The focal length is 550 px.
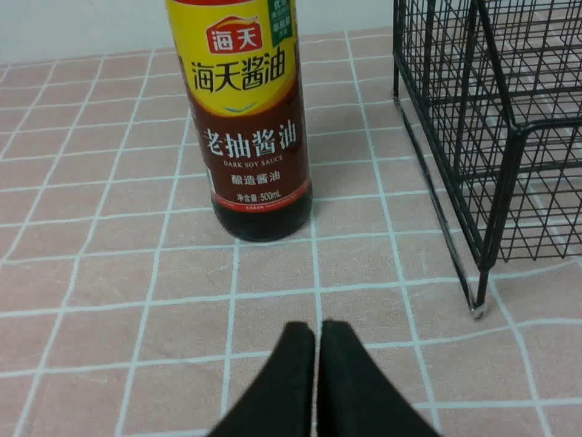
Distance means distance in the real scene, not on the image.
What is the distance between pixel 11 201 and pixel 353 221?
24.0 cm

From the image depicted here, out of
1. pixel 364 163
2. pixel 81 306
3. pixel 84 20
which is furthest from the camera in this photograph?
pixel 84 20

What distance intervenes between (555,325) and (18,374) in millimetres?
275

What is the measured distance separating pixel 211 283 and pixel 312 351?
0.23 m

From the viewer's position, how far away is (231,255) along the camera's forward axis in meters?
0.34

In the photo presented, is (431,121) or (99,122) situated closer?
(431,121)

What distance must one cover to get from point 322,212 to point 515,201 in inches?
4.89

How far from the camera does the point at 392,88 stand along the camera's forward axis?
474 millimetres

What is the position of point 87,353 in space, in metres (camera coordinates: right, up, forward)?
(-0.106, -0.070, 0.289)

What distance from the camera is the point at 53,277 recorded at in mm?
332

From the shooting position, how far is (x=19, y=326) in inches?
12.02

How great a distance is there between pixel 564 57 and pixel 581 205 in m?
0.21

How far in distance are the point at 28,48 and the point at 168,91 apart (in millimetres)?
169

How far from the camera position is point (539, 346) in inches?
10.60

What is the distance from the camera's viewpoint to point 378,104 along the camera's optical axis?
0.46 m

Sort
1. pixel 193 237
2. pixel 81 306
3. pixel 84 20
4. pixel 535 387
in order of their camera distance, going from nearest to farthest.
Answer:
1. pixel 535 387
2. pixel 81 306
3. pixel 193 237
4. pixel 84 20

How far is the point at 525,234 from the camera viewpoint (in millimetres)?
326

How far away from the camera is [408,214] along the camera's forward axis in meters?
0.35

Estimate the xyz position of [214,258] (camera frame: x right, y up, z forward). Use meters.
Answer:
(-0.047, -0.025, 0.334)

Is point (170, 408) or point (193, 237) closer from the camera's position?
point (170, 408)

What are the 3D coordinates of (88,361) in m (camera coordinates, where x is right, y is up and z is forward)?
(-0.104, -0.073, 0.285)

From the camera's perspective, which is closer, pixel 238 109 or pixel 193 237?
pixel 238 109

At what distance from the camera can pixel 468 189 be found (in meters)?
0.35
